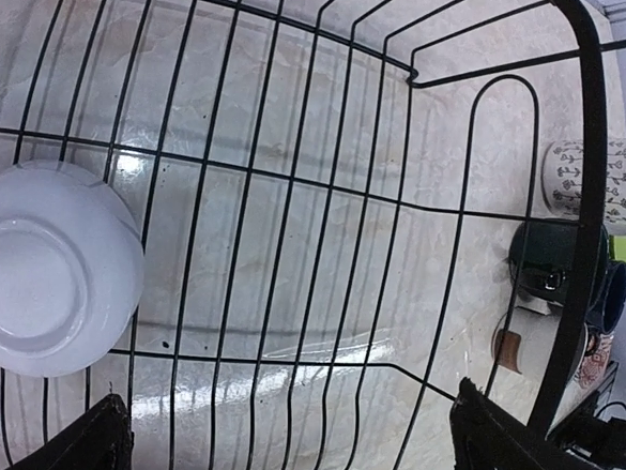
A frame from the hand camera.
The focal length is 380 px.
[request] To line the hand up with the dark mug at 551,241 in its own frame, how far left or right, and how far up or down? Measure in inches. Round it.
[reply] 10 right, 2 down
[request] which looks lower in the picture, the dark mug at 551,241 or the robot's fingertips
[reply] the robot's fingertips
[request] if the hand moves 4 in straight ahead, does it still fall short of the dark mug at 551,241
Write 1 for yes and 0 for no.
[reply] 1
